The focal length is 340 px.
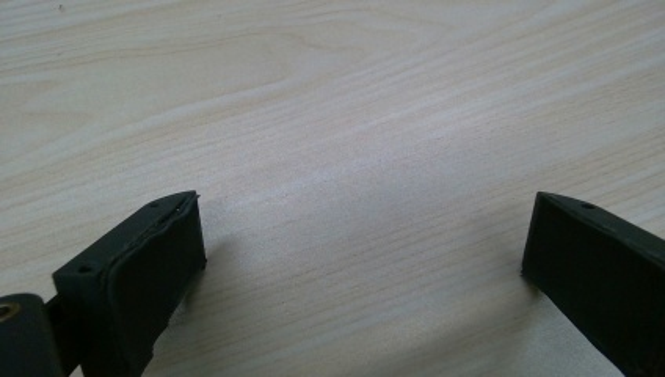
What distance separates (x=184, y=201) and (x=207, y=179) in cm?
3.3

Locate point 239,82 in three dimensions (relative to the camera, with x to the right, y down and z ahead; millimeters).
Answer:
(-36, -41, 132)

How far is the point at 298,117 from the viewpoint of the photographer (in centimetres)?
12.5

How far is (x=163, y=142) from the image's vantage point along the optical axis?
120 millimetres

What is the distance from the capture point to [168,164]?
0.382 ft

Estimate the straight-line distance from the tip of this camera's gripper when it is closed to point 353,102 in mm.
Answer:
42

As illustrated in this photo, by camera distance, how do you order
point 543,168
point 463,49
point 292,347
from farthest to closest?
1. point 463,49
2. point 543,168
3. point 292,347

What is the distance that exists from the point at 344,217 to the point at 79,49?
0.434 ft

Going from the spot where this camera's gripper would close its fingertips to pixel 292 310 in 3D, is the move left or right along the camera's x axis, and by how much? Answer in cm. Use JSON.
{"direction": "left", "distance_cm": 2.1}

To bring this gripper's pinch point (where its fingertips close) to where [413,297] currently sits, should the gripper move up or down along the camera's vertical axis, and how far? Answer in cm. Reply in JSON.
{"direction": "down", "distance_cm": 2.4}

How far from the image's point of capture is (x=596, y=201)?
0.109 m

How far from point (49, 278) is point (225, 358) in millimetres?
59

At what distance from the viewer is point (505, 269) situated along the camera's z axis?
3.94 inches

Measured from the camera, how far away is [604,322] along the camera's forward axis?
64 mm

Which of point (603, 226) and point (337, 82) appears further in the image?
point (337, 82)

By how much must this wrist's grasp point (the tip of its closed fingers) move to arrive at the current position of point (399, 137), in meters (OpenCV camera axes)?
(0.014, -0.026, 0.007)

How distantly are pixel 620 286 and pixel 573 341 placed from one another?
41mm

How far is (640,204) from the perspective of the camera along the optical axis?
10.9cm

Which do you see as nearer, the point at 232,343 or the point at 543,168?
the point at 232,343

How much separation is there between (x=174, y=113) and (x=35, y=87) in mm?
59

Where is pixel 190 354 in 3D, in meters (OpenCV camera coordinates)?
(-0.038, 0.045, 0.091)

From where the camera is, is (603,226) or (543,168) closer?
(603,226)

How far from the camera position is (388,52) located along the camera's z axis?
0.138 meters

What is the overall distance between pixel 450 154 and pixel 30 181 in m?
0.143

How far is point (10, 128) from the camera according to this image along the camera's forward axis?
0.406 feet

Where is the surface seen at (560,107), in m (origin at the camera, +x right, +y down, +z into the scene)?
(0.085, -0.030, 0.126)

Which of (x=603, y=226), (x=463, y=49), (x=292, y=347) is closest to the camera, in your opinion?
(x=603, y=226)
